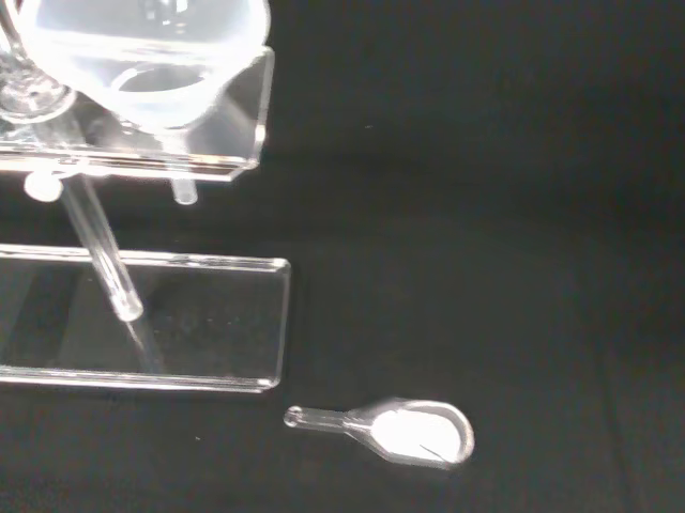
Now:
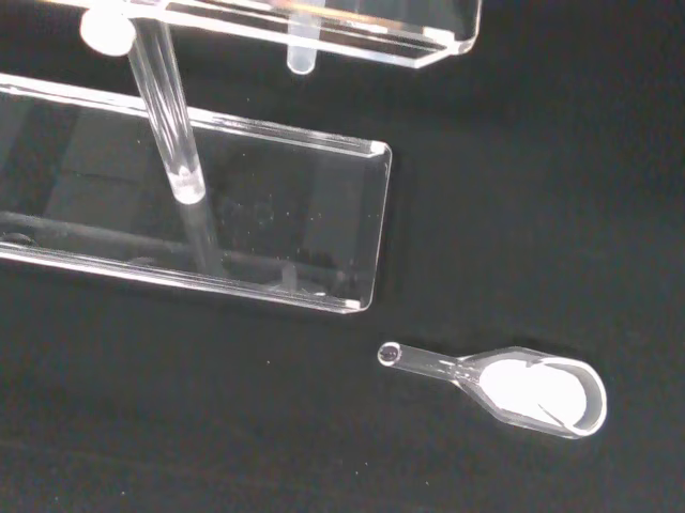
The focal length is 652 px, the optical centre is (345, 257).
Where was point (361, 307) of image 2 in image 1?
[270, 383]
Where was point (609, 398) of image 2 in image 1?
[474, 430]
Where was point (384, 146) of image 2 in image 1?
[284, 261]
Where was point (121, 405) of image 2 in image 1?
[77, 485]
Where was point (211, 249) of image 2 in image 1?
[148, 354]
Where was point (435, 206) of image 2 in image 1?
[327, 301]
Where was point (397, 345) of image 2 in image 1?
[299, 409]
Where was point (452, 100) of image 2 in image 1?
[335, 222]
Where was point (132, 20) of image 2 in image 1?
[63, 182]
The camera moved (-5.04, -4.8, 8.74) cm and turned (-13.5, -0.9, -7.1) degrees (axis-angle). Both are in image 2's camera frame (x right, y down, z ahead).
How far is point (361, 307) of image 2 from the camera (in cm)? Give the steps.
In image 1: (270, 383)
Lens distortion: small
With the camera's turn undone = (270, 383) rotated by (13.5, 0.9, 7.1) degrees = (276, 219)
Disparity in y = 219 - 307 = -88 px
Pixels from centre = 219 - 257 = -38 px
Depth = (focal length * move down - pixels from centre * move ahead) / disparity = (652 * (-4.8) - (-38) * 8.74) / (-88) = (-3129.6 - (-332.12)) / (-88) = -2797.48 / (-88) = 31.8 cm
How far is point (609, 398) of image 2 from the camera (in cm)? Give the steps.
In image 1: (474, 430)
Lens distortion: small
With the camera's turn undone = (474, 430) rotated by (13.5, 0.9, 7.1) degrees = (468, 288)
Disparity in x = 468 - 609 = -141 px
Pixels from centre = 468 - 345 = 123 px
Depth = (focal length * move right - pixels from centre * move ahead) / disparity = (652 * (-5.04) - 123 * 8.74) / (-141) = (-3286.08 - 1075.02) / (-141) = -4361.1 / (-141) = 30.9 cm
